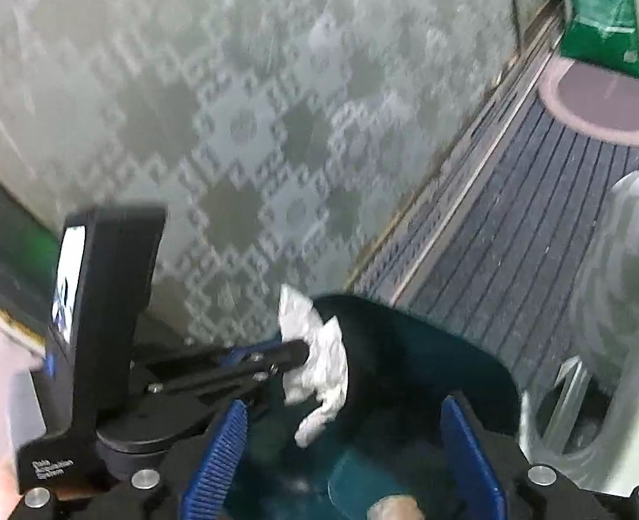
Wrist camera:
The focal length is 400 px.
[request] bin visible?
[reply] Yes
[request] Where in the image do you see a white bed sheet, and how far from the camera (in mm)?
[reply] No white bed sheet in view, so I can't say.
[request] What depth would a depth sensor at the camera report for the surface at (x=529, y=89)? Answer in a sentence.
[reply] It's about 816 millimeters away.
